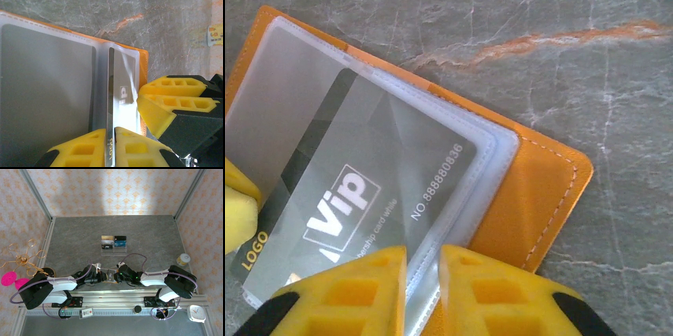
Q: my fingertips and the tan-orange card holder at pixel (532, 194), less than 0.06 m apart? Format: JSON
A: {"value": true}
